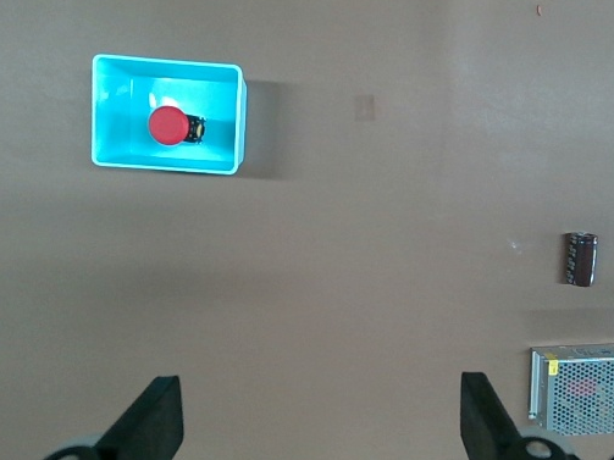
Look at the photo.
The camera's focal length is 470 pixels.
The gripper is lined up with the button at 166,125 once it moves seventeen centimetres left and twelve centimetres up.
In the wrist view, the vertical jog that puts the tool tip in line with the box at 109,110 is thirteen centimetres up.
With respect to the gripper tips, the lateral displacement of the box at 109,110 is twenty-four centimetres left.
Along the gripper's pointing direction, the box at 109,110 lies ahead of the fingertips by thirty-four centimetres.
